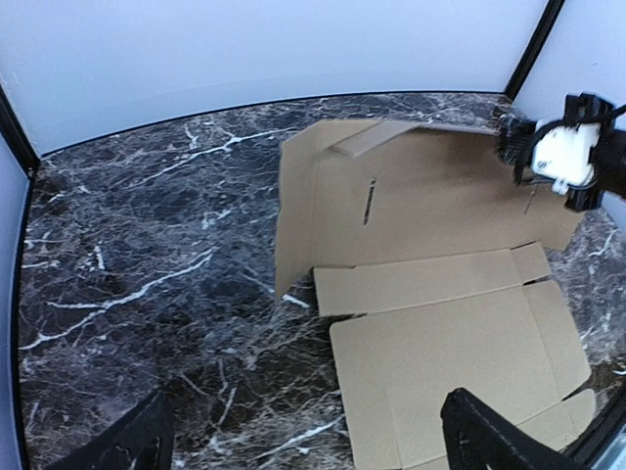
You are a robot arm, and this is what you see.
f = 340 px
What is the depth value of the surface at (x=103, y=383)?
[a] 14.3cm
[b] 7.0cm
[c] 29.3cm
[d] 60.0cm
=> [c] 29.3cm
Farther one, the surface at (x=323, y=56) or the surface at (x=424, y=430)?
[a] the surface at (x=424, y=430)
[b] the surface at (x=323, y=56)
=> [b] the surface at (x=323, y=56)
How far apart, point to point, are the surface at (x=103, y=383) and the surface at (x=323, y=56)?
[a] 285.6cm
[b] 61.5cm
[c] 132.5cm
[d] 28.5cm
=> [b] 61.5cm
